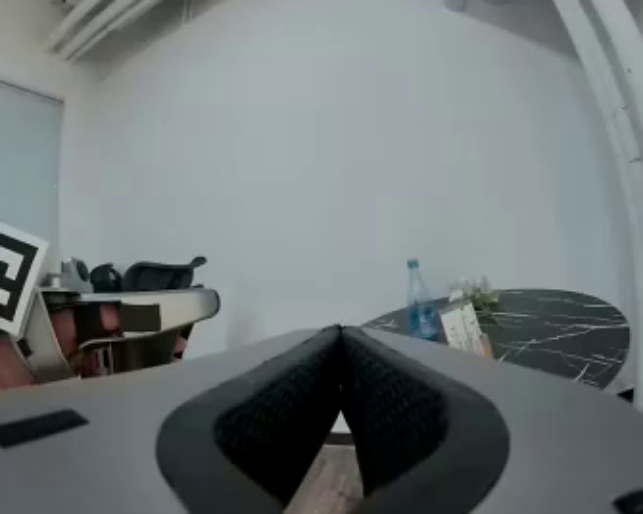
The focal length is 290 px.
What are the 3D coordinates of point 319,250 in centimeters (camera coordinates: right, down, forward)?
(-0.9, -2.8, 128.3)

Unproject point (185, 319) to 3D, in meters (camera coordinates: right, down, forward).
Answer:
(-0.098, 0.047, 0.206)

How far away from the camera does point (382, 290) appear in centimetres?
120.2

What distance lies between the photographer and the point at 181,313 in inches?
8.05

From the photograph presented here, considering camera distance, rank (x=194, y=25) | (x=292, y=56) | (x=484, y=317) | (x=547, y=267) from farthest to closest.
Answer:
(x=194, y=25), (x=292, y=56), (x=547, y=267), (x=484, y=317)

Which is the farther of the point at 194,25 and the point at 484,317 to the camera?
the point at 194,25

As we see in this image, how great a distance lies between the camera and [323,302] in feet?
4.281

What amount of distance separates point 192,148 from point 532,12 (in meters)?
1.884

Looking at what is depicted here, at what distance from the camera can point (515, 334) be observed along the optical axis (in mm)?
645

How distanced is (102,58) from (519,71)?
3.095m

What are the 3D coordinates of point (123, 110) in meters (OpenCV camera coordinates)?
(-1.476, -0.992, 1.730)

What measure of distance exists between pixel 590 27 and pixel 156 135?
219.2 cm

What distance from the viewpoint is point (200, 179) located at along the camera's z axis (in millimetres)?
1498

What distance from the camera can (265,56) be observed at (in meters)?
1.274

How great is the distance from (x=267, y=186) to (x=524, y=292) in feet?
3.824

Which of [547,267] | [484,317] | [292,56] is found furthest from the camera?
[292,56]

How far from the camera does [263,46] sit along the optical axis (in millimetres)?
1274

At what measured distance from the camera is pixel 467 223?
1.049 m

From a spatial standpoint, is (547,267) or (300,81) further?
(300,81)

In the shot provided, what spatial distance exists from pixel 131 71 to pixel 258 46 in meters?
1.195

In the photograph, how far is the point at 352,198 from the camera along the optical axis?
1.202m

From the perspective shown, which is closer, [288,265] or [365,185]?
[365,185]

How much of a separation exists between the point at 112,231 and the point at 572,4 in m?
2.727
